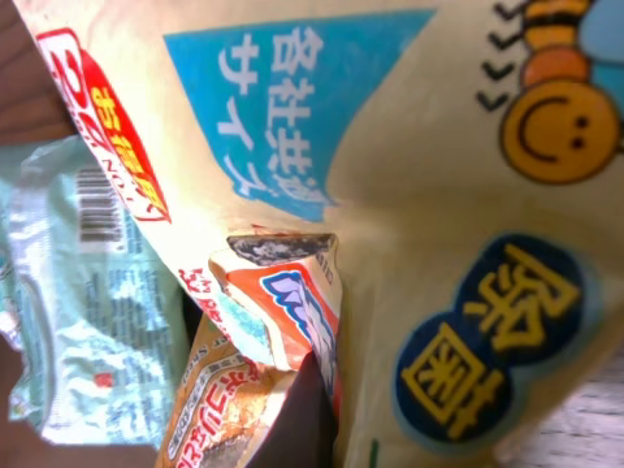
distance the surface at (69, 239) to the surface at (99, 365): 42 millimetres
camera depth of the surface at (69, 239): 139 millimetres
the surface at (122, 425) depth: 148 millimetres
d(the surface at (147, 389), the surface at (21, 293)): 52 millimetres
farther from lens, the surface at (612, 420) or the surface at (99, 365): the surface at (99, 365)
